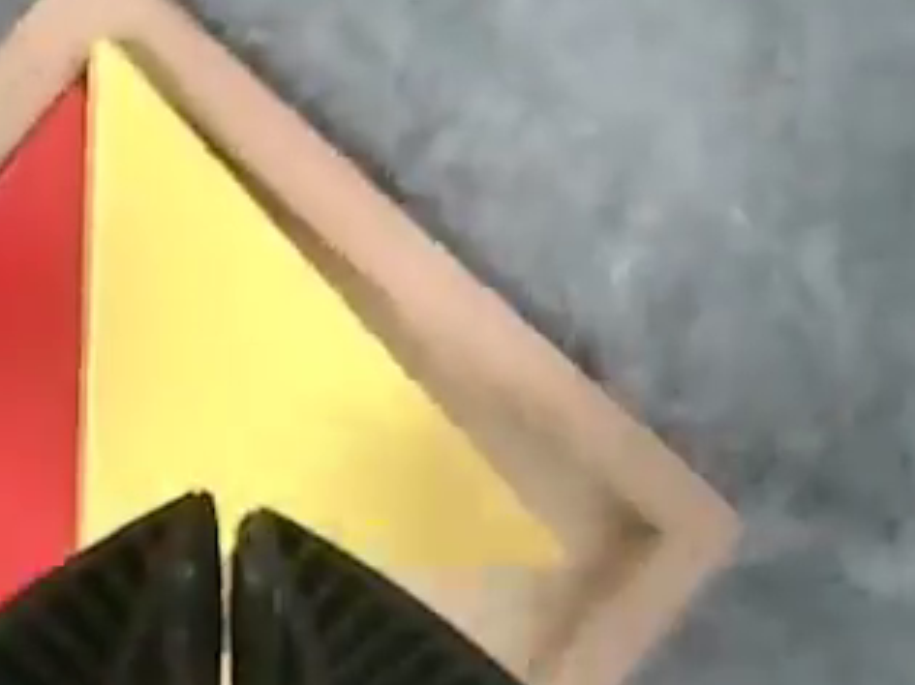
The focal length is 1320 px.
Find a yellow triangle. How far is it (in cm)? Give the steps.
Pixel: (233, 378)
Endpoints: (82, 520), (339, 293)
Size in the image = sqrt((339 - 82)^2 + (520 - 293)^2) = 343 px
Physical size ≈ 4.9 cm
Distance = focal length * physical size / size in the image = 1320 * 4.9 / 343 = 18.9 cm
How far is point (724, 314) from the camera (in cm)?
19.9
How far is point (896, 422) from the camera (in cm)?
20.4
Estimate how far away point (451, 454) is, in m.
0.19
